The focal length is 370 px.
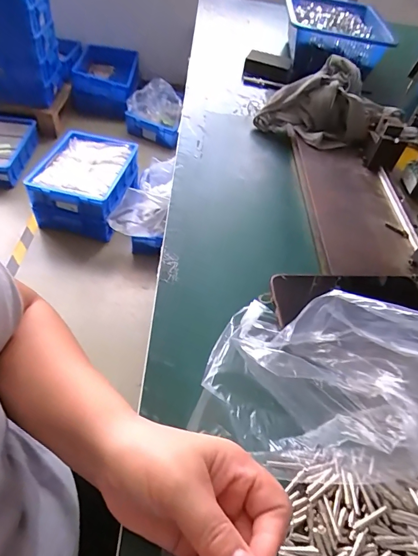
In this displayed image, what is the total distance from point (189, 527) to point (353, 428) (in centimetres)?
16.1

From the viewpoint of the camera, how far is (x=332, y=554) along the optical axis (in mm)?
251

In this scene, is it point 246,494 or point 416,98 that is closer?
point 246,494

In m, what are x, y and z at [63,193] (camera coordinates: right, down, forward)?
(-0.537, -0.314, 1.371)

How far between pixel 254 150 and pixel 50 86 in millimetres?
1834

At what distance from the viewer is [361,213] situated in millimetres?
500

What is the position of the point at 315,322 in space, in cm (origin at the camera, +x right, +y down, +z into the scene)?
(8.8, 3.7, 30.8)

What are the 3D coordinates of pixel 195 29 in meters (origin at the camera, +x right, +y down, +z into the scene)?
(-0.055, -1.017, 1.519)

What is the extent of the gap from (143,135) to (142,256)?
0.976 meters

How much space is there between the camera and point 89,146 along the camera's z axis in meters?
1.573

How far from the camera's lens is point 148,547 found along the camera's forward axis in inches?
9.36

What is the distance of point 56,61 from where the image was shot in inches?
86.13

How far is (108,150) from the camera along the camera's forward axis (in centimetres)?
157.6

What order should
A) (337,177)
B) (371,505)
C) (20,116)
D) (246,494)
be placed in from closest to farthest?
1. (246,494)
2. (371,505)
3. (337,177)
4. (20,116)

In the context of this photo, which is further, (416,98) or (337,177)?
(416,98)

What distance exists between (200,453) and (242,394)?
9.8cm

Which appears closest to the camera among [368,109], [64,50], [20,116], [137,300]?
[368,109]

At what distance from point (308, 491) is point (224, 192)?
39.1 centimetres

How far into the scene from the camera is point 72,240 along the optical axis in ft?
4.889

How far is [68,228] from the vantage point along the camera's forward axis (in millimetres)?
1476

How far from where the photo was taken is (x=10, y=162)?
164.2 centimetres

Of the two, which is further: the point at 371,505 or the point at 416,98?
the point at 416,98

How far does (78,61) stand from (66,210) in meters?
1.574
